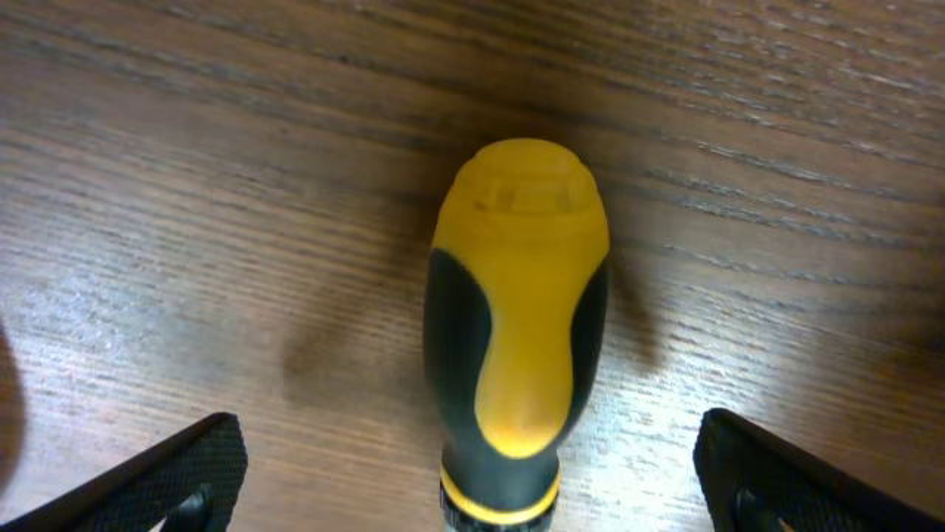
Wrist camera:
**Estimate the sideways and vertical offset of the yellow-black screwdriver handle near (516, 325) from the gripper's line of sight.**
Right 1 centimeter / up 4 centimeters

